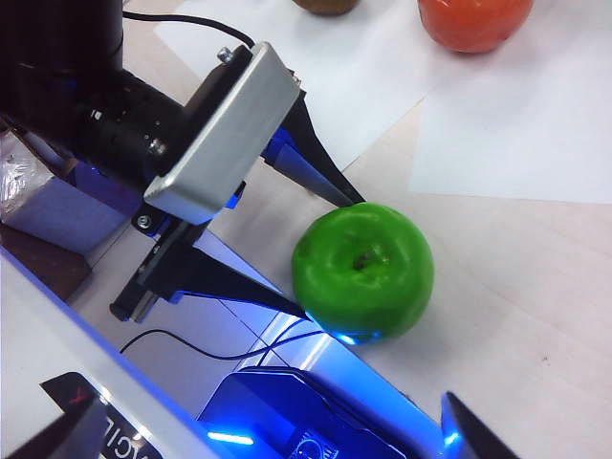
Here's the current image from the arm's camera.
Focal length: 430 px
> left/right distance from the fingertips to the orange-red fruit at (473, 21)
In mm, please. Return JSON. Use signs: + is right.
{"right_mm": 110}
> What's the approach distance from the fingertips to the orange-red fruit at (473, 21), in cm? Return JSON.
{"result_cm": 25.5}
